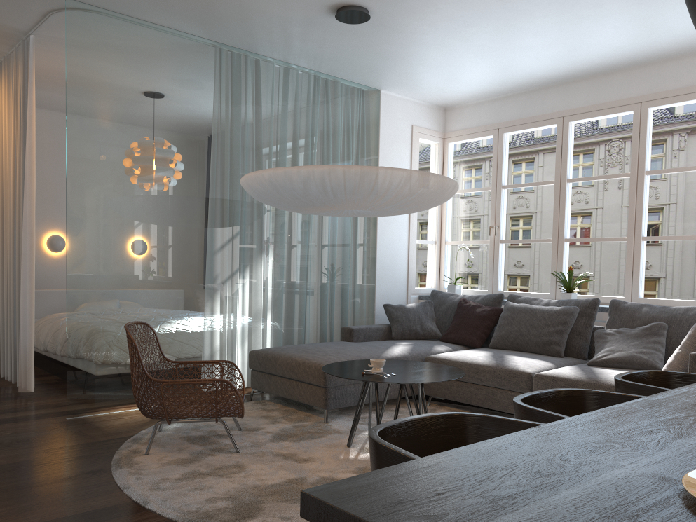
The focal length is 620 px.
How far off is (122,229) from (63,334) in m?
1.50

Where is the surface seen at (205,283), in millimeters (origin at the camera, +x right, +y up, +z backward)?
(-1110, -177, -4840)

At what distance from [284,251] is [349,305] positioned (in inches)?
35.5

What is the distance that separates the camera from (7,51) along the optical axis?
17.3ft

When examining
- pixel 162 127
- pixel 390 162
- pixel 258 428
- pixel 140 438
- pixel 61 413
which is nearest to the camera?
pixel 140 438

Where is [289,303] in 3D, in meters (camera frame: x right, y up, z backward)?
(-0.51, -0.37, -5.37)

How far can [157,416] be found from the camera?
3.37 m

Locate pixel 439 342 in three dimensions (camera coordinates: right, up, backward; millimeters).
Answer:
(805, -713, -5394)

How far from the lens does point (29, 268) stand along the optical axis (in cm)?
477

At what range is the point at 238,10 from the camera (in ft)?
14.2

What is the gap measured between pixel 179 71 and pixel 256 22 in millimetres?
696

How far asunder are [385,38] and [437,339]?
2.54 m

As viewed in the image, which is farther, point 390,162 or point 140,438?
point 390,162

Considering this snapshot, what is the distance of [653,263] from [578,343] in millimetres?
58153

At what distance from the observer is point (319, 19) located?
14.6 ft

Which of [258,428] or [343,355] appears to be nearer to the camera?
[258,428]

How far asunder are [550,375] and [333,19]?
2.84 m

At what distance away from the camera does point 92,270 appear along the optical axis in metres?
4.27

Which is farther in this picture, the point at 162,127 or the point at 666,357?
the point at 162,127

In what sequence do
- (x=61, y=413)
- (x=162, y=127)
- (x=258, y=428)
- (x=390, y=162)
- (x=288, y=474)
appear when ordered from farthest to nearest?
(x=390, y=162) > (x=162, y=127) > (x=61, y=413) > (x=258, y=428) > (x=288, y=474)

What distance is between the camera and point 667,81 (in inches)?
197

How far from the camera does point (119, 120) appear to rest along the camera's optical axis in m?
4.41

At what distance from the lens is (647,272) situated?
56.9m
